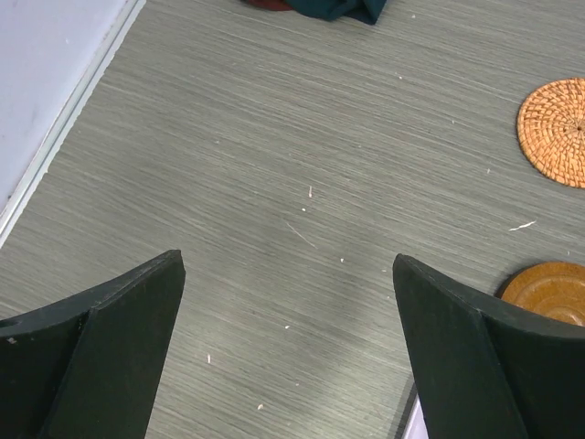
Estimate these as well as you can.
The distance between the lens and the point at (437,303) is 104 mm.
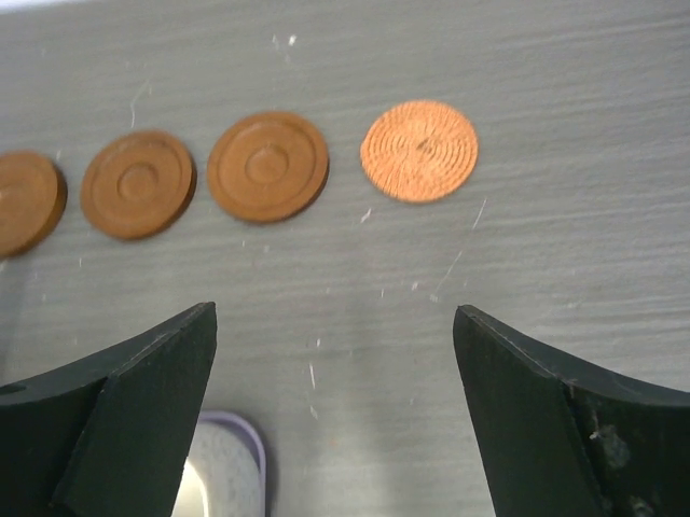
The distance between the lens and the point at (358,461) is 297 mm.
